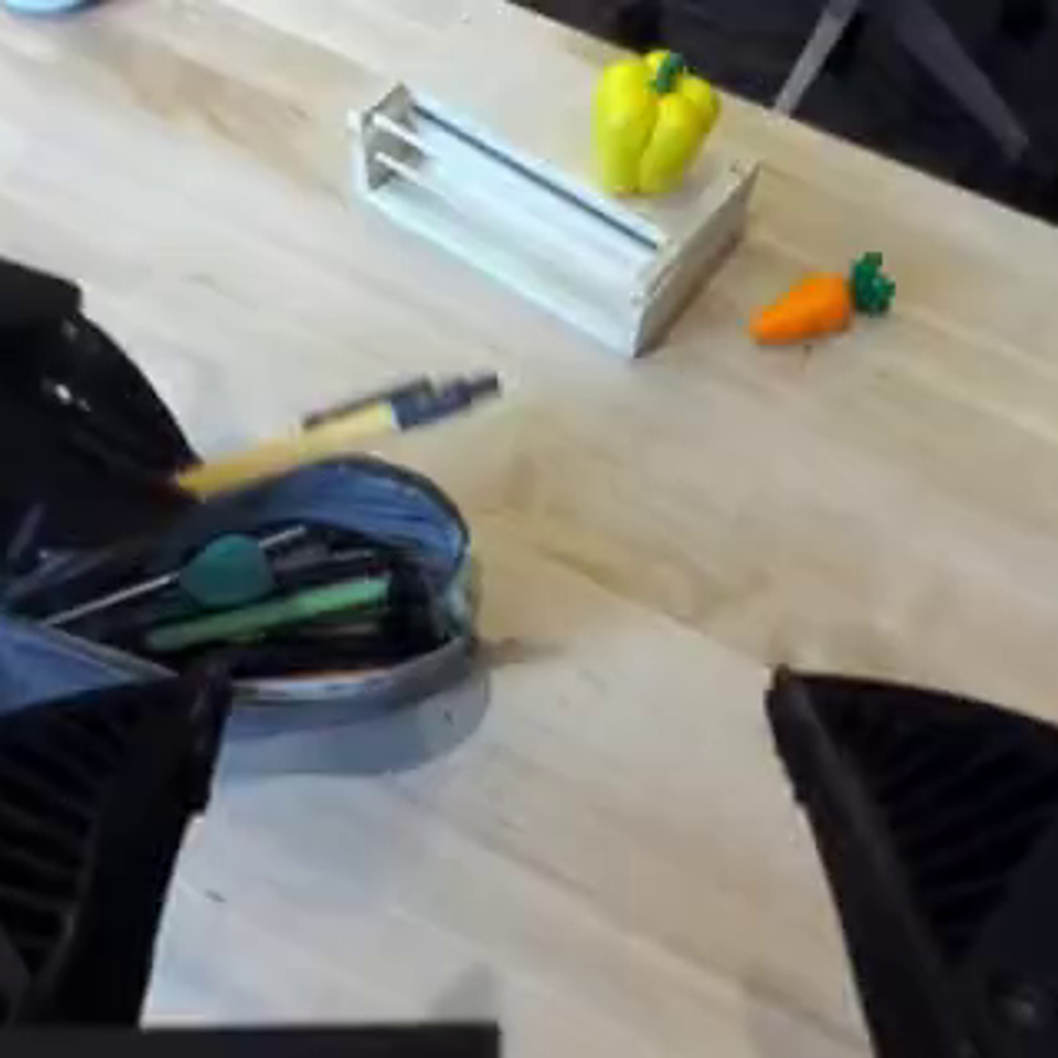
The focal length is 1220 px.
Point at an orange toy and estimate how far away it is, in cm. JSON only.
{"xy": [814, 313], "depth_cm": 63.0}
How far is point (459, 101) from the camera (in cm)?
63.2
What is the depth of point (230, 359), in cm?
63.6
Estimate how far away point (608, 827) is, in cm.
54.6
